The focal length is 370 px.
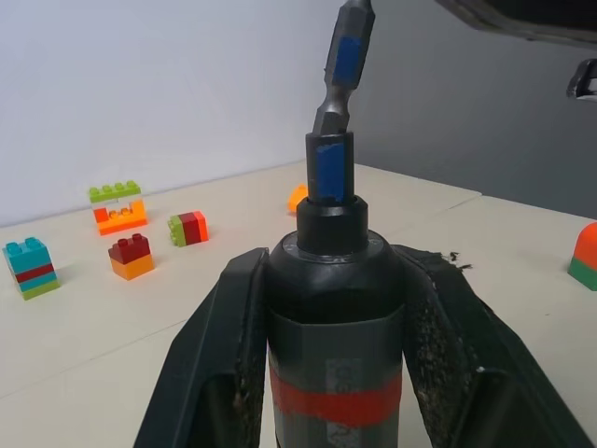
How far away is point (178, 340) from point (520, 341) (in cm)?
6.1

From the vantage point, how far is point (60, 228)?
508 mm

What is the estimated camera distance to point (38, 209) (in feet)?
1.812

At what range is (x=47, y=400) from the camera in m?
0.233

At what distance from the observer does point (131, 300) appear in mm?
338

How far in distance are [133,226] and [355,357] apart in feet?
1.586

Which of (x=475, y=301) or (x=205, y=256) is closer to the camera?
(x=475, y=301)

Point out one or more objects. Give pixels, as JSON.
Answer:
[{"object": "red band", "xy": [336, 407]}]

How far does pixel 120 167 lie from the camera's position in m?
0.611

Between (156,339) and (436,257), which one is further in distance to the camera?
(156,339)

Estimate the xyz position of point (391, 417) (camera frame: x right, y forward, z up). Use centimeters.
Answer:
(2.3, 8.9, -4.7)

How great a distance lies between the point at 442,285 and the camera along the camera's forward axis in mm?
72

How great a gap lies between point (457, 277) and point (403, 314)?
16 millimetres

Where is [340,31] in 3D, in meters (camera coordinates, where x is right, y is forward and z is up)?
(0.010, 0.077, 0.041)

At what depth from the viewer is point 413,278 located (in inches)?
3.14

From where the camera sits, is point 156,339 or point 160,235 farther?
point 160,235

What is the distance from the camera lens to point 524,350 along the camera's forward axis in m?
0.064

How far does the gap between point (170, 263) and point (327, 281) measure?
1.171 feet
